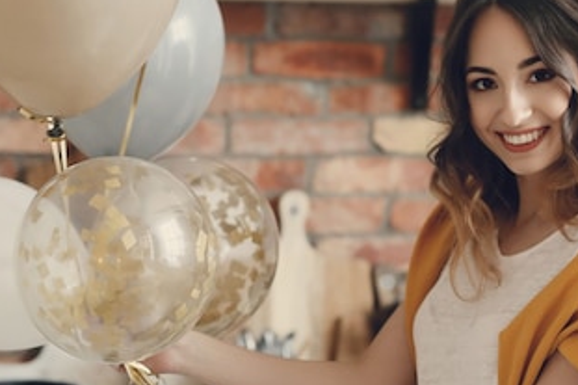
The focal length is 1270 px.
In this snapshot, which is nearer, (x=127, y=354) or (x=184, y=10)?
(x=127, y=354)

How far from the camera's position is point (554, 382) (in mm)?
1454

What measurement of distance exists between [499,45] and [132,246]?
61 centimetres

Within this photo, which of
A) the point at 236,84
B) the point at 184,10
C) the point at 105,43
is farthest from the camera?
the point at 236,84

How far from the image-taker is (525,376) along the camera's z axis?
150 cm

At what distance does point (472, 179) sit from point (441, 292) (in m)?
0.16

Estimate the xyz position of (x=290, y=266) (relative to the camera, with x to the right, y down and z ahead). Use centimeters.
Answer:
(0, 15, 252)

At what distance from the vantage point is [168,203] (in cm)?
118

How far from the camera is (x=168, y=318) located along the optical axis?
119 cm

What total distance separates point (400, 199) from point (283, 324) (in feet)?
1.13

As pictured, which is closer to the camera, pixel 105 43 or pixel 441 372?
pixel 105 43

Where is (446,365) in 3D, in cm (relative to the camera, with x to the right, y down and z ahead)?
(20, 22, 162)

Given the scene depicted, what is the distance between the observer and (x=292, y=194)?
253cm

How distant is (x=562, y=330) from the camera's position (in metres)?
1.46

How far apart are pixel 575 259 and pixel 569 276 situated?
2cm

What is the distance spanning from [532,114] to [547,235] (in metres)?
0.16

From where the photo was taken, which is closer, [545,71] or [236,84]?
[545,71]

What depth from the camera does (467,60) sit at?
1.62m

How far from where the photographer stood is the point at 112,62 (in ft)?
3.79

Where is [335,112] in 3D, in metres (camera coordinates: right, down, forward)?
(0.09, -0.16, 2.57)

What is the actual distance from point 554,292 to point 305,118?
3.78 feet

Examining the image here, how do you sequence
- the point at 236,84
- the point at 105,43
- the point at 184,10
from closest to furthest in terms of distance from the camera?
the point at 105,43 → the point at 184,10 → the point at 236,84

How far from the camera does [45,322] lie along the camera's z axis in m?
1.19
